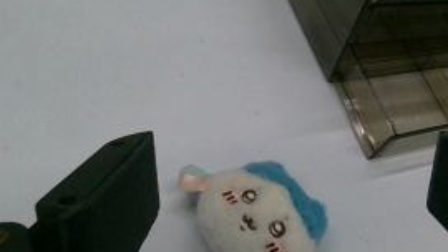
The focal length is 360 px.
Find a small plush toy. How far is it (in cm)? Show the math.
Pixel: (261, 219)
Endpoints: (212, 251), (286, 174)
Span in the image = √((286 - 212)² + (251 - 174)²) = 107 px
Actual span ≈ 5.2 cm
Distance from the camera = focal length × actual span / span in the image = 360 × 5.2 / 107 = 17.5 cm
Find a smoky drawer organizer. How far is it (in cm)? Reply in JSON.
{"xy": [440, 29], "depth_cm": 25.0}
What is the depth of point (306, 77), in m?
0.267
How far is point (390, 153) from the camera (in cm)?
24.3
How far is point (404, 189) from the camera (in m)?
0.233
